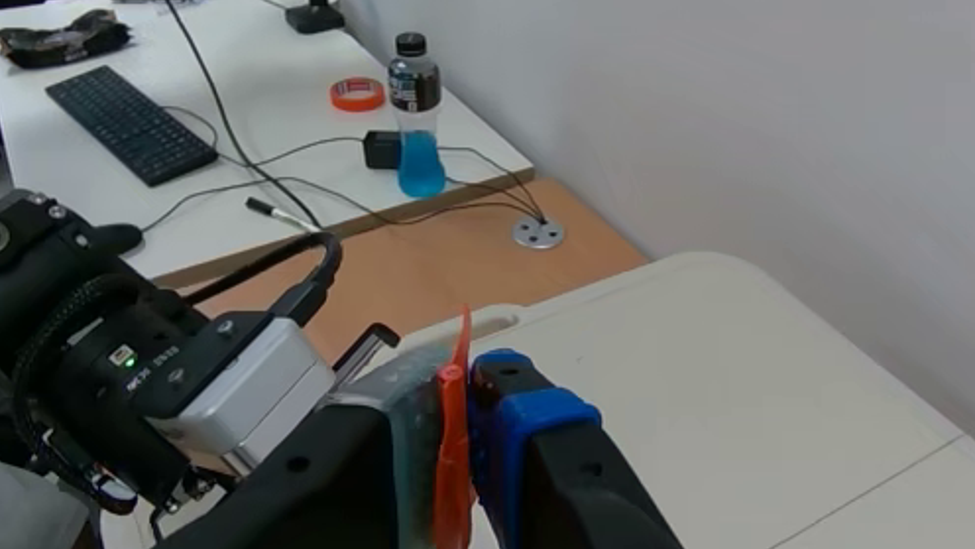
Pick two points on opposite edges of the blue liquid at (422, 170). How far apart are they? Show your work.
True size ≈ 9.6 cm
Opposite edges: (422, 132), (422, 197)
Apparent size = 197 - 132 = 65 px
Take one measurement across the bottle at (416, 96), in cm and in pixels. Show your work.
True size ≈ 22.7 cm
Opposite edges: (410, 32), (426, 194)
Apparent size = √((426 - 410)² + (194 - 32)²) = 163 px
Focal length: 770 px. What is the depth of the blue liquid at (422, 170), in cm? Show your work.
Distance = focal length × true size / apparent size = 770 × 9.6 / 65 = 113.7 cm
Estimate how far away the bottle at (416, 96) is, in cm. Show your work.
Distance = focal length × true size / apparent size = 770 × 22.7 / 163 = 107.2 cm
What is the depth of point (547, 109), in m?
1.131
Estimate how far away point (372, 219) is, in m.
1.086
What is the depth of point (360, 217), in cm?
107.9
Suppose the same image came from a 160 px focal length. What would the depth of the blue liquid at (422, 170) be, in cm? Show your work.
Distance = focal length × true size / apparent size = 160 × 9.6 / 65 = 23.6 cm
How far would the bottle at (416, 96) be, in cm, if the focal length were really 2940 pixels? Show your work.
Distance = focal length × true size / apparent size = 2940 × 22.7 / 163 = 409.4 cm
